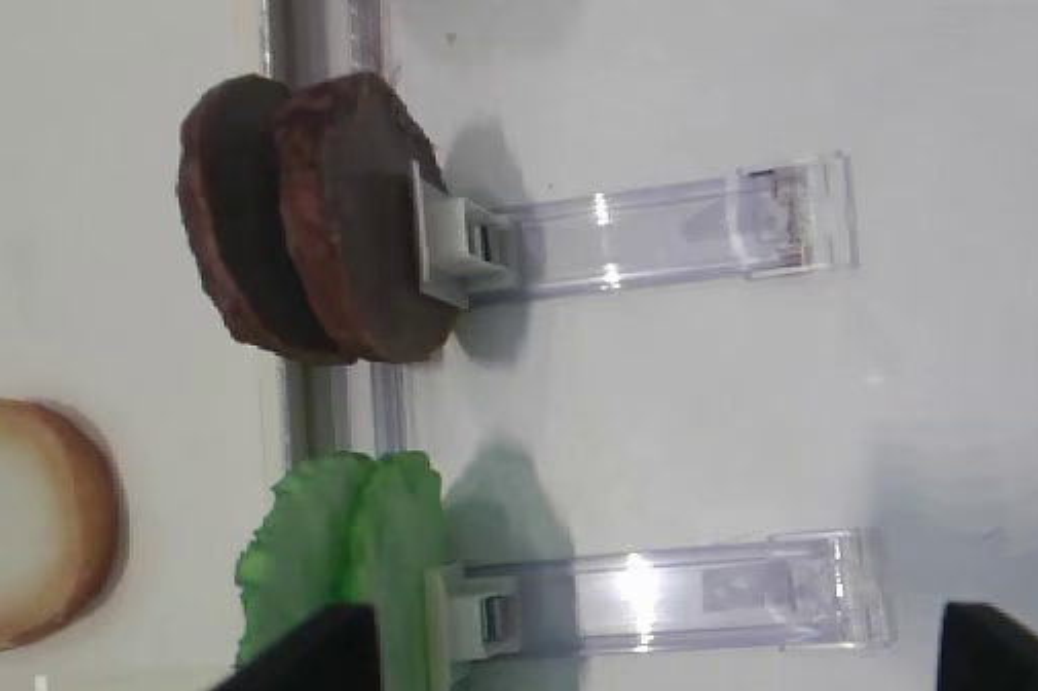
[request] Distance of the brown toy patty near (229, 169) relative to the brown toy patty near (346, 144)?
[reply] ~3.5 cm
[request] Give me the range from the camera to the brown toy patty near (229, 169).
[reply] ~29.0 cm
